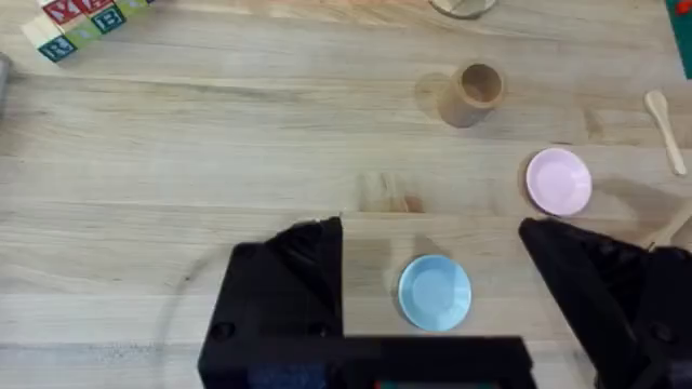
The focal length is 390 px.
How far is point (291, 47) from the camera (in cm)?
46.0
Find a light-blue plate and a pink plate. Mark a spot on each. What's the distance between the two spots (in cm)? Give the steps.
Light-blue plate: pixel (435, 292), depth: about 42.3 cm
Pink plate: pixel (558, 180), depth: about 46.1 cm
Difference in the image plane: about 19.5 cm
Depth difference = 46.1 - 42.3 = 3.8 cm
Straight-line distance = sqrt(difference in the image plane^2 + depth difference^2) = sqrt(19.5^2 + 3.8^2) = 19.9 cm
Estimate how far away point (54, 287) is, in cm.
38.9
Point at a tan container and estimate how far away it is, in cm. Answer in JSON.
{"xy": [474, 94], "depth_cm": 44.4}
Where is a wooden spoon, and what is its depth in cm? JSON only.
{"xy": [665, 129], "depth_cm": 48.9}
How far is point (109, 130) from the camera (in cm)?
42.1
